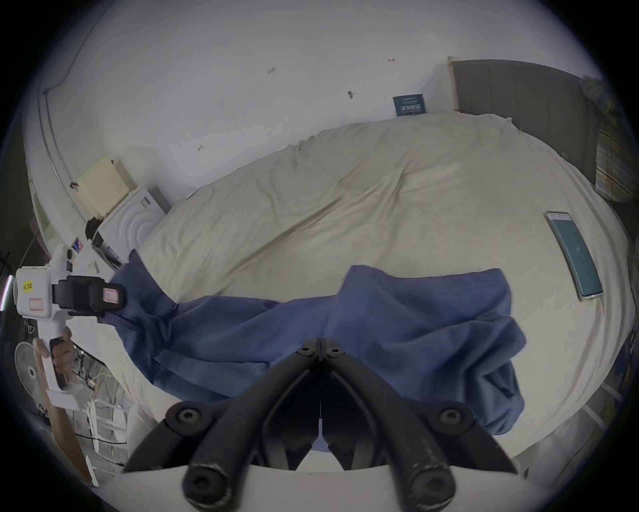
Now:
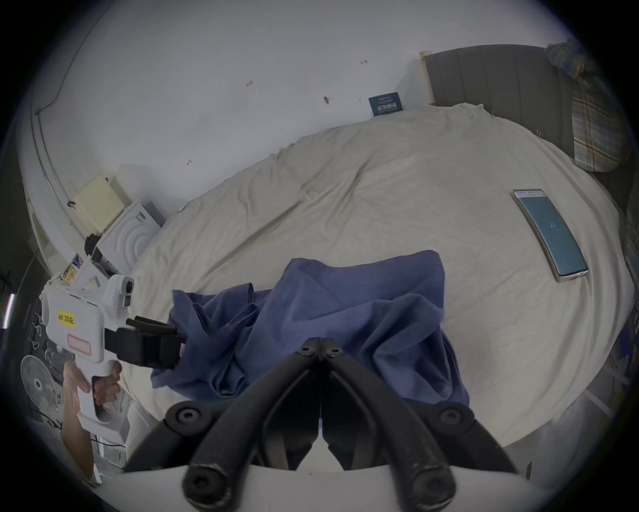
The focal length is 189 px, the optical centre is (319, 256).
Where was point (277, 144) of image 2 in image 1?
[294, 136]
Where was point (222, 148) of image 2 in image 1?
[236, 136]
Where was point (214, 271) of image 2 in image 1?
[238, 268]
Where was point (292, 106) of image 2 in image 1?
[314, 98]
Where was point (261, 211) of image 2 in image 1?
[291, 205]
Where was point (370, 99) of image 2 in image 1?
[395, 98]
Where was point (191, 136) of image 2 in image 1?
[205, 121]
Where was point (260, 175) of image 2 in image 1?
[280, 166]
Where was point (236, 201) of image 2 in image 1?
[255, 191]
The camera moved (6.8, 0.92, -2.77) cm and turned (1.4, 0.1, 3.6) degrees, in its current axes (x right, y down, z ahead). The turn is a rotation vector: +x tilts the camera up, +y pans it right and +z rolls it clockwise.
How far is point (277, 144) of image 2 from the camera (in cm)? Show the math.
In image 1: (294, 136)
Lens distortion: too large to triangulate
Estimated depth: about 97.7 cm
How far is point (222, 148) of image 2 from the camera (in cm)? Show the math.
In image 1: (236, 136)
Lens distortion: too large to triangulate
Estimated depth: about 97.0 cm
